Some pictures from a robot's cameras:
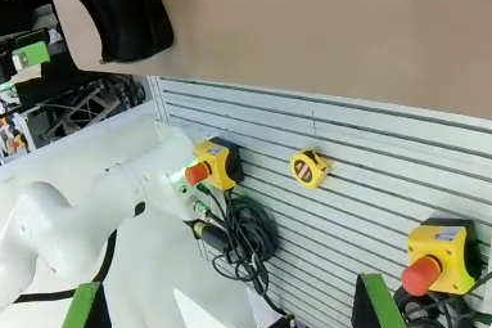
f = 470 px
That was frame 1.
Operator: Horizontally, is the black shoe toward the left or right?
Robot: Left.
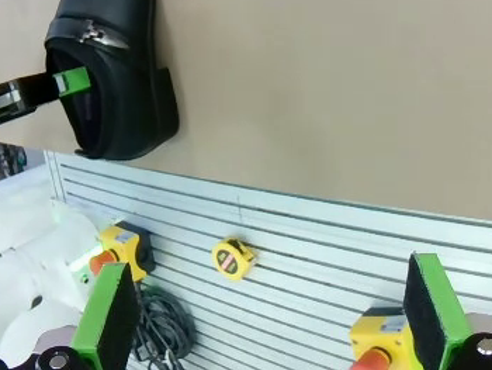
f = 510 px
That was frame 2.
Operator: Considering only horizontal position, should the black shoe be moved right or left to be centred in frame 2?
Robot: Right.
